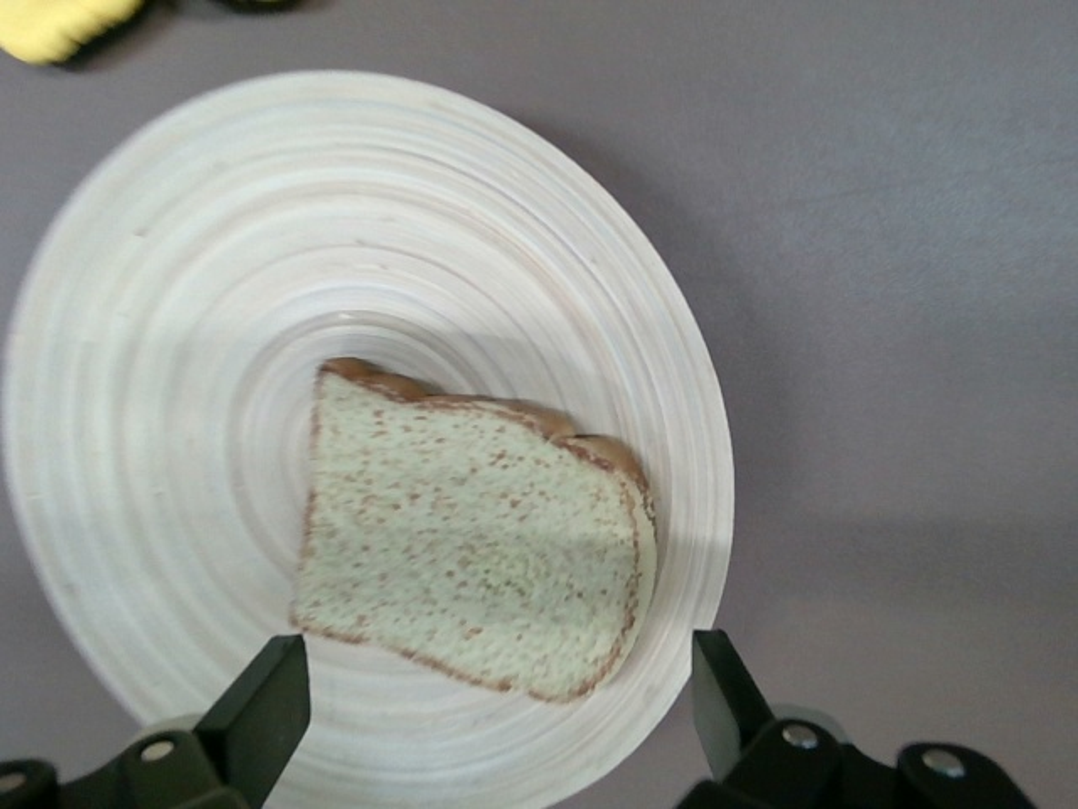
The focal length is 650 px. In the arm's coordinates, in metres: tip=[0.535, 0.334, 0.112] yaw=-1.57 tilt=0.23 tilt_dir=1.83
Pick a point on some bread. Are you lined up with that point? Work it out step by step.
Bread: at (480, 538)
Where the gripper would land: (556, 537)
Gap right in the image ≈ -0.030 m
Gap up in the image ≈ -0.004 m
Image right, in the arm's axes = (cos(yaw), sin(yaw)) = (cos(-1.57), sin(-1.57)) = (0.001, -1.000)
Image up, in the arm's axes = (-sin(yaw), cos(yaw)) = (1.000, 0.001)
Move = gap right · image right + gap up · image up = -0.030 · (0.001, -1.000) + (-0.004) · (1.000, 0.001) = (-0.004, 0.030) m
Target = tip + move = (0.535, 0.334) + (-0.004, 0.030) = (0.531, 0.364) m
Length of the move = √((-0.004)² + 0.030²) = 0.030 m
Lined up (within 0.02 m)? 0.030 ≥ 0.02, so no
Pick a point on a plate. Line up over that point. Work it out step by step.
Plate: at (297, 219)
Where the gripper would land: (556, 537)
Gap right in the image ≈ -0.104 m
Gap up in the image ≈ 0.116 m
Image right, in the arm's axes = (cos(yaw), sin(yaw)) = (cos(-1.57), sin(-1.57)) = (0.001, -1.000)
Image up, in the arm's axes = (-sin(yaw), cos(yaw)) = (1.000, 0.001)
Move = gap right · image right + gap up · image up = -0.104 · (0.001, -1.000) + 0.116 · (1.000, 0.001) = (0.116, 0.104) m
Target = tip + move = (0.535, 0.334) + (0.116, 0.104) = (0.651, 0.438) m
Length of the move = √(0.116² + 0.104²) = 0.156 m
Lined up before the move (within 0.02 m)? 0.156 ≥ 0.02, so no
